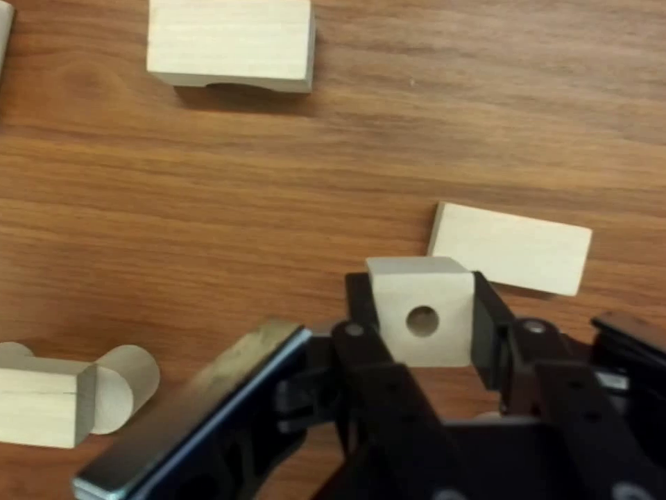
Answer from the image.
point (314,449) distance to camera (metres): 0.237
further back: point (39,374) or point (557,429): point (39,374)
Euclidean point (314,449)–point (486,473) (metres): 0.167
